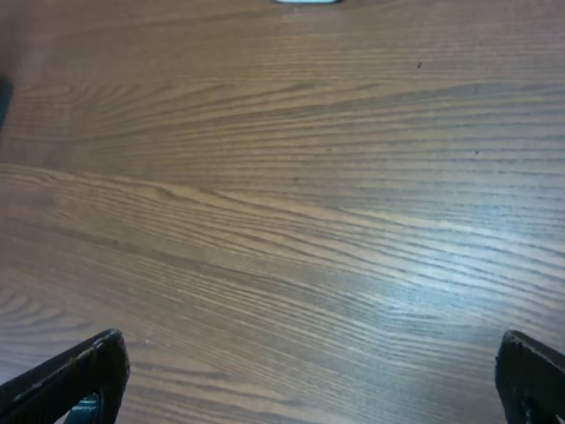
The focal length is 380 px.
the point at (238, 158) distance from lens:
15.5 inches
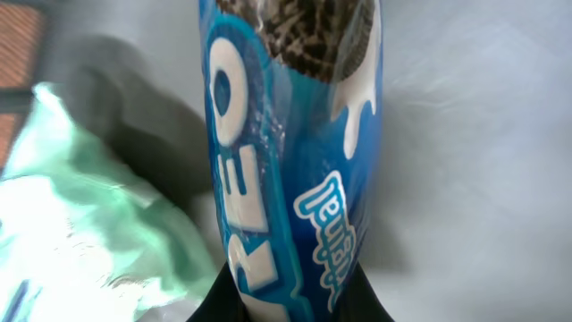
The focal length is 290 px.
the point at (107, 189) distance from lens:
4.3 inches
